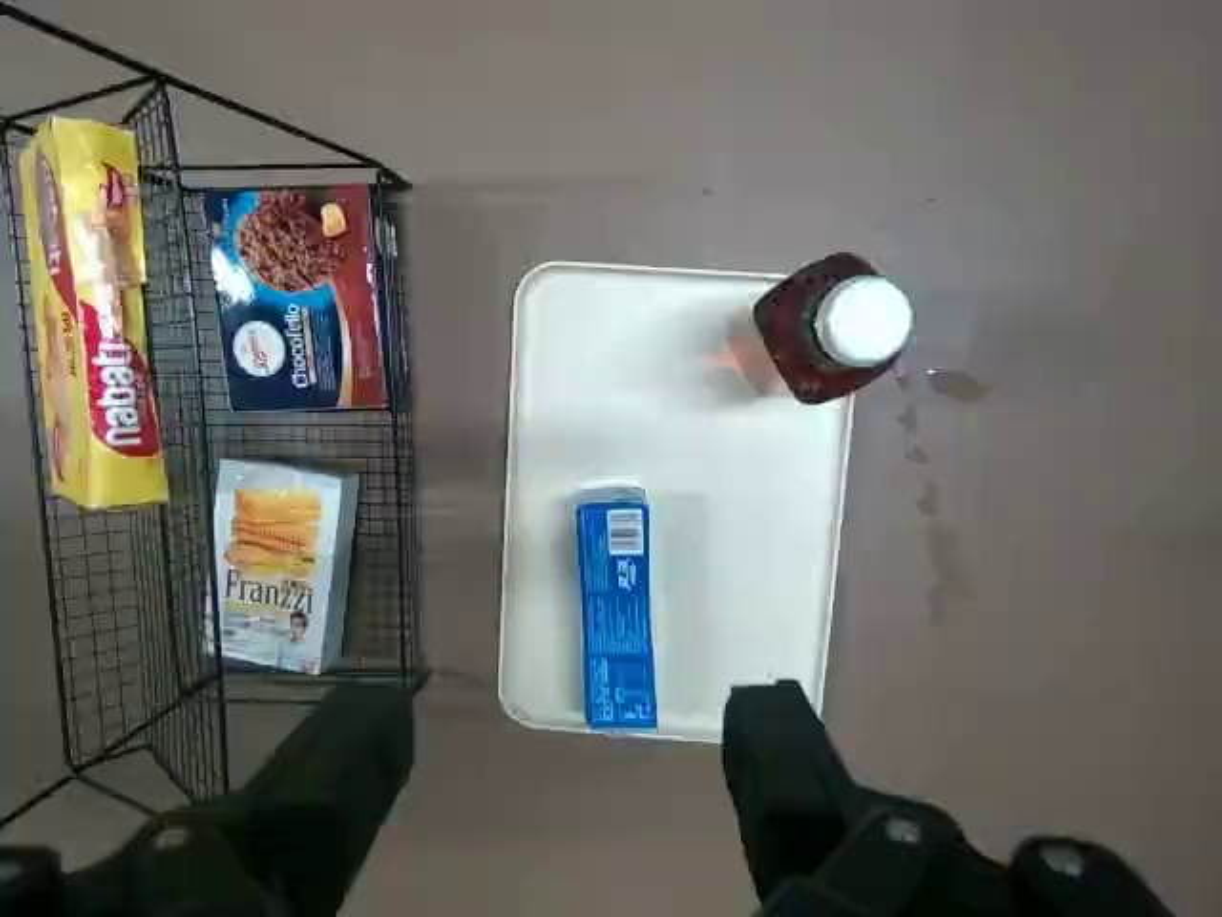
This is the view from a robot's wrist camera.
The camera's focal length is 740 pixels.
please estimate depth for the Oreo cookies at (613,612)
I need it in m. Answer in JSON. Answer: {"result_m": 0.547}
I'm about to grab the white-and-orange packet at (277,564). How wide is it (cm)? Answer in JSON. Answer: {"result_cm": 9.9}
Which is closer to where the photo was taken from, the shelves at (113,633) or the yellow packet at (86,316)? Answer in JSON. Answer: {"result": "yellow packet"}
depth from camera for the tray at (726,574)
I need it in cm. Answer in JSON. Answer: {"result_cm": 59.6}
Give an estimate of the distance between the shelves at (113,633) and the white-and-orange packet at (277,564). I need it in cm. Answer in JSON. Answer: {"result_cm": 19.5}
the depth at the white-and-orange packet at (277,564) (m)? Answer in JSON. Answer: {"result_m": 0.560}
